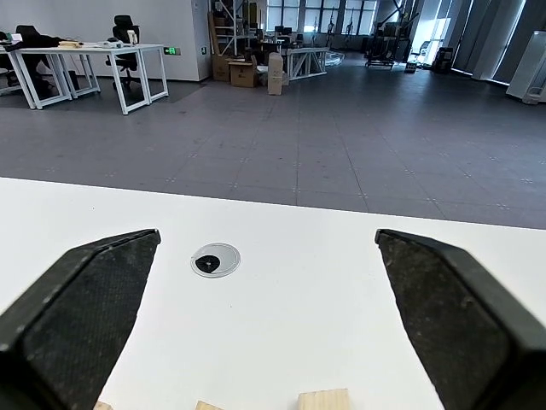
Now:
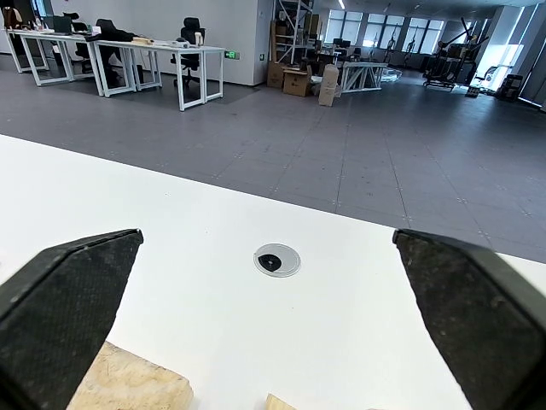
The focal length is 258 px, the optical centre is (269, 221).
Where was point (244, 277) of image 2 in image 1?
[181, 283]
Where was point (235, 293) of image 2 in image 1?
[170, 302]
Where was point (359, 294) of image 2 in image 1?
[296, 280]
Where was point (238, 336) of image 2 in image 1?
[174, 345]
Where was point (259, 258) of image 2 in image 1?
[197, 261]
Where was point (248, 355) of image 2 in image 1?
[184, 362]
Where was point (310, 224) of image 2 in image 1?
[250, 218]
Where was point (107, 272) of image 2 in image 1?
on the gripper
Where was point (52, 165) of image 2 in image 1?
out of view
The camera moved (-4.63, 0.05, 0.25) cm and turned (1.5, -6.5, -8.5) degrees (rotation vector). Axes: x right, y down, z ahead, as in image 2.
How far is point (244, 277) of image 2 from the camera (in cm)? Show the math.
Same point in image 1: (181, 283)
Lens distortion: small
Without the rotation = (181, 283) rotated by (-1.5, 6.5, 8.5) degrees = (204, 277)
Shift in x = 204 - 244 = -40 px
Pixels from centre = 204 - 269 = -65 px
Depth = (focal length * move right - pixels from centre * move ahead) / shift = (258 * (-4.63) - (-65) * 0.25) / (-40) = (-1194.54 - (-16.25)) / (-40) = -1178.29 / (-40) = 29.5 cm
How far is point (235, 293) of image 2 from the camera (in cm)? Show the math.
Same point in image 1: (170, 302)
Lens distortion: small
Without the rotation = (170, 302) rotated by (-1.5, 6.5, 8.5) degrees = (191, 293)
Shift in x = 191 - 235 = -44 px
Pixels from centre = 191 - 269 = -78 px
Depth = (focal length * move right - pixels from centre * move ahead) / shift = (258 * (-4.63) - (-78) * 0.25) / (-44) = (-1194.54 - (-19.5)) / (-44) = -1175.04 / (-44) = 26.7 cm
